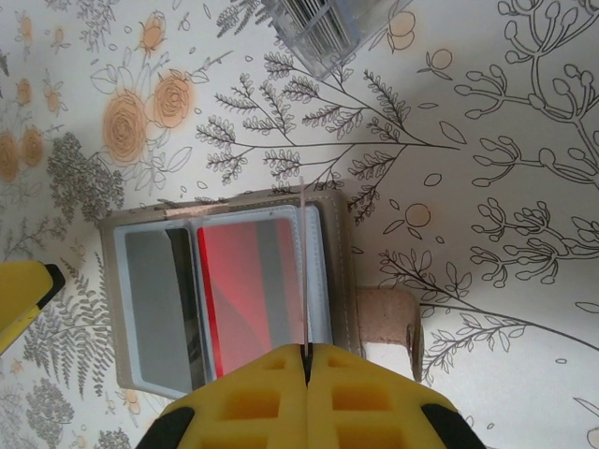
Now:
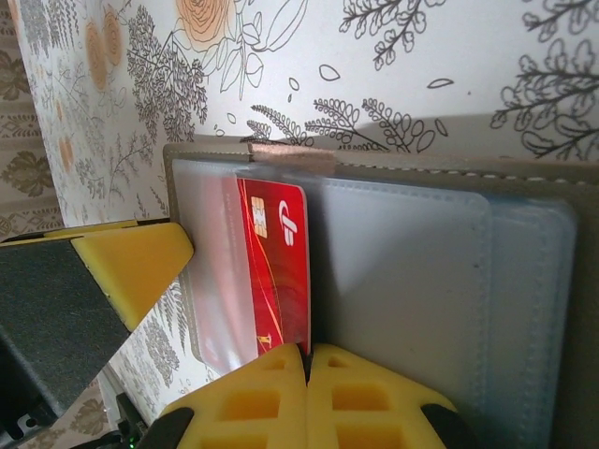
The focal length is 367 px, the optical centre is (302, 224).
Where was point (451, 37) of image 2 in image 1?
[250, 176]
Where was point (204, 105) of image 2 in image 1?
[121, 197]
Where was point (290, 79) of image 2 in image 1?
[181, 187]
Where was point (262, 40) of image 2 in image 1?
[165, 166]
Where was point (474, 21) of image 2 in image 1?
[257, 171]
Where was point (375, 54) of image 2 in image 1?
[222, 179]
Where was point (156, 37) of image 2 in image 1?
[82, 153]
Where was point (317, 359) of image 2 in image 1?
on the gripper
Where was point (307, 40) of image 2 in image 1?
[190, 169]
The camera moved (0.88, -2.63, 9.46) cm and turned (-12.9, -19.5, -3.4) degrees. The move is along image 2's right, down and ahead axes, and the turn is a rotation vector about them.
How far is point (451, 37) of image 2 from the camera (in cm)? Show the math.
Match in image 1: (250, 176)
Lens distortion: small
With the camera's turn undone = (250, 176) rotated by (12.9, 19.5, 3.4) degrees = (383, 87)
Disparity in x = 383 - 451 = -68 px
Pixels from centre = 383 - 302 = 81 px
Depth = (focal length * move right - pixels from centre * move ahead) / disparity = (367 * 0.88 - 81 * 9.46) / (-68) = (322.96 - 766.26) / (-68) = -443.3 / (-68) = 6.5 cm
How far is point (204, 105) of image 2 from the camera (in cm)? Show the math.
Match in image 1: (121, 197)
Lens distortion: small
With the camera's turn undone = (121, 197) rotated by (12.9, 19.5, 3.4) degrees = (259, 111)
Disparity in x = 259 - 204 = 55 px
Pixels from centre = 259 - 302 = -43 px
Depth = (focal length * move right - pixels from centre * move ahead) / disparity = (367 * 0.88 - (-43) * 9.46) / 55 = (322.96 - (-406.78)) / 55 = 729.74 / 55 = 13.3 cm
